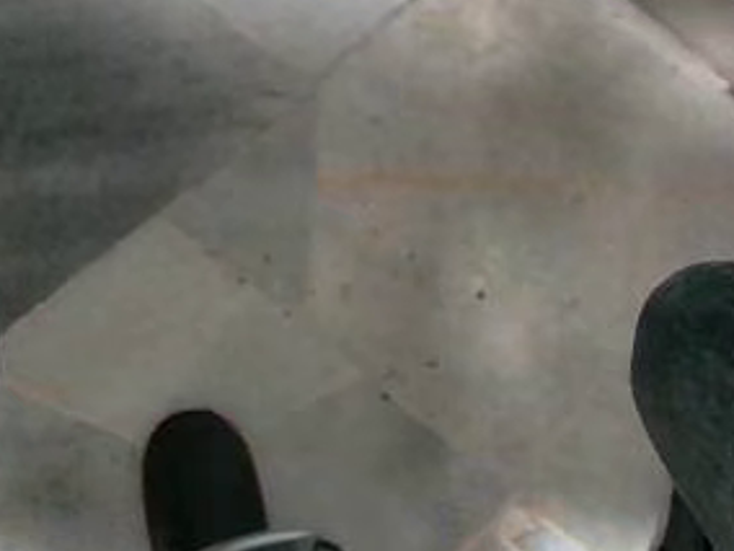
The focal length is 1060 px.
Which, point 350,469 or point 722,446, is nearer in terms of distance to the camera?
point 722,446

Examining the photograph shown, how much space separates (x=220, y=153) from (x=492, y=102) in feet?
0.57

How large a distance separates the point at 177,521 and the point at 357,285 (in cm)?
17.6

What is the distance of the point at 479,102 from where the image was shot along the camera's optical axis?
66.7 cm

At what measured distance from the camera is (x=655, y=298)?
10.6 cm

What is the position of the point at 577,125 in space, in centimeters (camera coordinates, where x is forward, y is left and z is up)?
(67.2, -13.0, 9.4)

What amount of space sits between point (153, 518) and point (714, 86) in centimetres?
43.6

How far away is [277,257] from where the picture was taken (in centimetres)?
64.9

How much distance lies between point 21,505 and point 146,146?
0.23 metres

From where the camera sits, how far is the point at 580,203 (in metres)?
0.67

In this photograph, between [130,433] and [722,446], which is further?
[130,433]

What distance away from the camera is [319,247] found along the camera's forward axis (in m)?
0.65

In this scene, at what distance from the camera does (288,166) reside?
65.2 centimetres

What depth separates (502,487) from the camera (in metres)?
0.65

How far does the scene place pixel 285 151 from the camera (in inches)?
25.69

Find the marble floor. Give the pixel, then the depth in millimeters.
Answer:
[262, 99], 654 millimeters

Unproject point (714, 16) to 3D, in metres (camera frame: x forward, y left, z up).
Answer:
(0.658, -0.210, 0.158)
